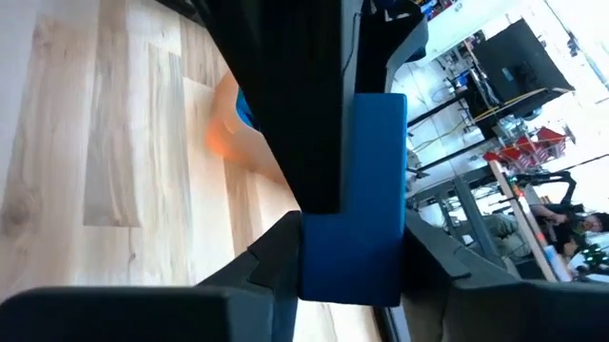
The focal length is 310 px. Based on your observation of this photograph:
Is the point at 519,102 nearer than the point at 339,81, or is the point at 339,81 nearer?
the point at 339,81

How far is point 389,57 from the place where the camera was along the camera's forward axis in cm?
12.2

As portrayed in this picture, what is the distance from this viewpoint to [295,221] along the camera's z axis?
0.310 ft

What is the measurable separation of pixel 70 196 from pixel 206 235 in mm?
114

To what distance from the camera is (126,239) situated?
242mm

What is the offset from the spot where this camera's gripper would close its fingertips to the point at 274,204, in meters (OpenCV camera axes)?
(-0.053, 0.022, 0.278)

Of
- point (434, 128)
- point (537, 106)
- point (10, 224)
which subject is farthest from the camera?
point (434, 128)

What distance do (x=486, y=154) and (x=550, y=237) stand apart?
965 millimetres

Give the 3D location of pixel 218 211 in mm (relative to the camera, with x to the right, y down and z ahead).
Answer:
(-93, 41, 319)

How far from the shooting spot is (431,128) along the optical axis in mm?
3515

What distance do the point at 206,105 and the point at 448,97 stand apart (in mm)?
3769

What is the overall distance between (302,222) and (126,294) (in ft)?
0.19

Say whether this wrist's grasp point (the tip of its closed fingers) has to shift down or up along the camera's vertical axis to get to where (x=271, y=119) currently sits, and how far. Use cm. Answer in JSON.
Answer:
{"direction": "up", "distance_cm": 3.2}

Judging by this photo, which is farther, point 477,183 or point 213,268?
point 477,183

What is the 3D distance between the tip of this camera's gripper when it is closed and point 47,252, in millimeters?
210

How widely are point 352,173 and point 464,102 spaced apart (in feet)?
11.52

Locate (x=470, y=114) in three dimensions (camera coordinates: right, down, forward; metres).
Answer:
(1.544, -0.550, 2.921)

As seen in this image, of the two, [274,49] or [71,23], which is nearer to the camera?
[274,49]

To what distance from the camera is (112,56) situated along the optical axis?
29.9 cm

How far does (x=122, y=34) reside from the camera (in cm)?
31.8

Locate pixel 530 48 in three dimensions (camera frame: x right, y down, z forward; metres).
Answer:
(1.928, -1.072, 2.650)

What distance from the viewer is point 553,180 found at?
10.032 feet

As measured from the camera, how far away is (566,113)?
129.99 inches

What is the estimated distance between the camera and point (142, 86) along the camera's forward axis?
1.021ft

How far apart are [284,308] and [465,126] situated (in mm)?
3688

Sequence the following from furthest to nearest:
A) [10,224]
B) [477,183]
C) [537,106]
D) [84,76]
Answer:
[477,183]
[537,106]
[84,76]
[10,224]

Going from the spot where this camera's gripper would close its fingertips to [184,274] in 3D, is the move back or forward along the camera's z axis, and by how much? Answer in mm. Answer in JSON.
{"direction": "forward", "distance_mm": 157}
